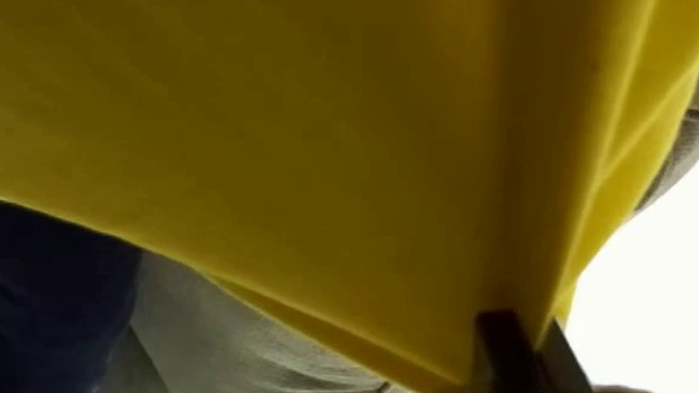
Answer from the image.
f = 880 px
The camera sees the point at x=345, y=277 at a depth of 7.2 inches.
The depth of the point at x=517, y=231 is 6.4 inches.
From where the picture was taken, the point at x=529, y=352 is about 5.8 inches away.
The distance from the point at x=438, y=102 to the point at x=529, y=352 is 1.9 inches.
The point at x=458, y=50 lies at roughly 6.3 inches from the camera.
The direct distance between the point at x=458, y=50 and the point at x=554, y=158 works out to 1.0 inches.
From the viewpoint of this photo, the point at x=464, y=152 is 6.5 inches away.
